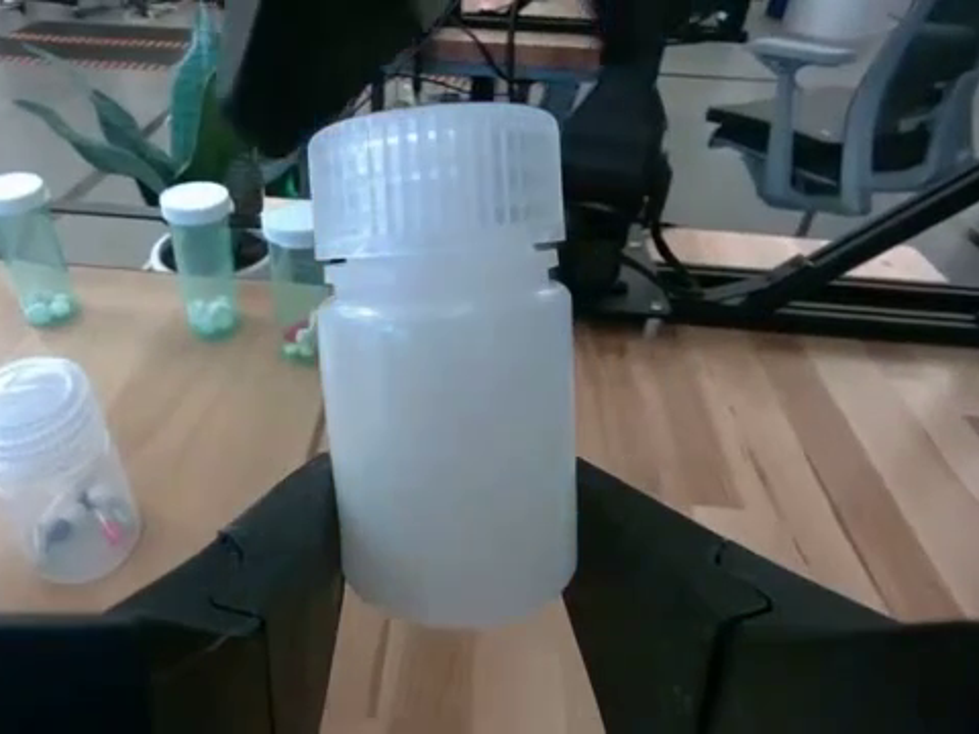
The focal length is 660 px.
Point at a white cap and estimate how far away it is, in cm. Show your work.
Pixel: (25, 408)
Endpoints: (8, 363), (51, 473)
Apparent span = √((51 - 8)² + (473 - 363)²) = 118 px
Physical span ≈ 3.4 cm
Distance from the camera = focal length · physical span / apparent span = 660 · 3.4 / 118 = 19.0 cm
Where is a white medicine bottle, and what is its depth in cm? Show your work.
Pixel: (445, 368)
Endpoints: (434, 104), (458, 626)
Apparent span = √((458 - 434)² + (626 - 104)²) = 523 px
Physical span ≈ 6.6 cm
Distance from the camera = focal length · physical span / apparent span = 660 · 6.6 / 523 = 8.3 cm
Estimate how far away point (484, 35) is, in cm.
145.3
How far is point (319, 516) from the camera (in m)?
0.081
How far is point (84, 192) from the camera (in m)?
2.710
